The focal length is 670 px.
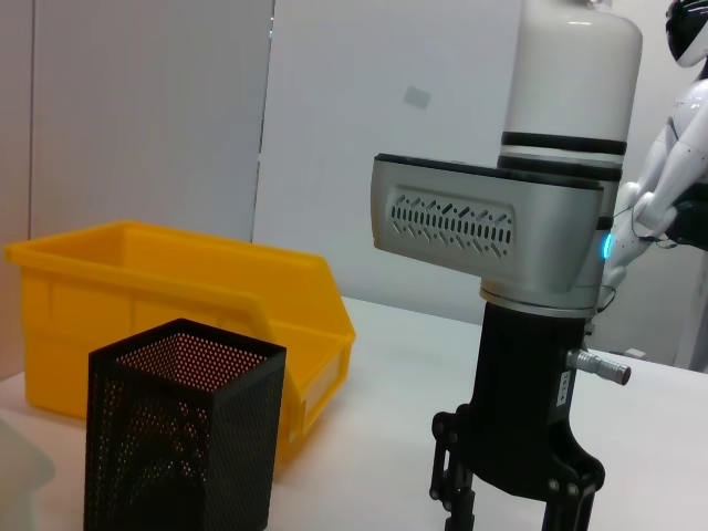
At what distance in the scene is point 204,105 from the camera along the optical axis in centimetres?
74.2

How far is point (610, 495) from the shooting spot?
47.8 centimetres

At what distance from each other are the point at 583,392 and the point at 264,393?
1.359 ft

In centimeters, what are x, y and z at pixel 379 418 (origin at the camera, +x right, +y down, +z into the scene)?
(2.7, 12.3, 54.8)

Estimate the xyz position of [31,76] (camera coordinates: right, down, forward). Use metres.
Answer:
(-0.233, -0.142, 0.504)

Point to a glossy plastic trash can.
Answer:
(167, 277)

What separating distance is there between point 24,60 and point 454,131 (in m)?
0.499

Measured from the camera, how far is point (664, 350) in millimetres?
2566

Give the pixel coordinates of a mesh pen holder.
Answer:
(183, 443)

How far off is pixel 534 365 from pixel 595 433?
328mm

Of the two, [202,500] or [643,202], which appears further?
[643,202]

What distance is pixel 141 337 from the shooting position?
359 millimetres

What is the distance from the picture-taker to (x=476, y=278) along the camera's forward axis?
2.838ft

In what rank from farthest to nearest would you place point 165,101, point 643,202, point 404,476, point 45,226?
point 643,202, point 165,101, point 45,226, point 404,476

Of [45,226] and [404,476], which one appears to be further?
[45,226]

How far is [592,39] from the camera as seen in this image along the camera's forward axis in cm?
26.3

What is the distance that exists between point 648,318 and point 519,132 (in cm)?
253.1

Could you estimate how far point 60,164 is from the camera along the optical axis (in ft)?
1.805

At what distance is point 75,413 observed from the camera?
19.05 inches
